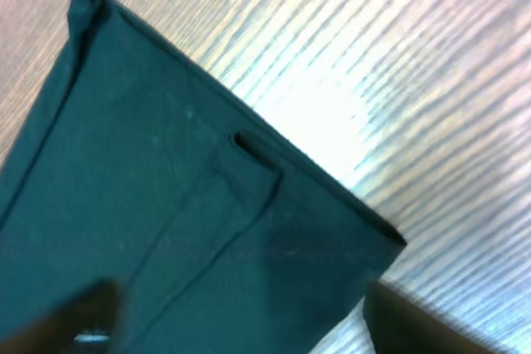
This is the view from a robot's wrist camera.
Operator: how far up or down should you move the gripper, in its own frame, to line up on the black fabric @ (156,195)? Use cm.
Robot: Move the gripper 4.0 cm down.
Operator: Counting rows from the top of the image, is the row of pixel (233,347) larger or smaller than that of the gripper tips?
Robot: The row number is larger for pixel (233,347).
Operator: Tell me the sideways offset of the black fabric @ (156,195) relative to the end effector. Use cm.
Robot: That's 6.2 cm left.
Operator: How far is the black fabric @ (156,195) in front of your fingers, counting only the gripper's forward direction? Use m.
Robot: Roughly 0.137 m.
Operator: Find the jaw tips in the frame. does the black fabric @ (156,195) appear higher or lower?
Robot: In the frame, the black fabric @ (156,195) appears higher than the jaw tips.
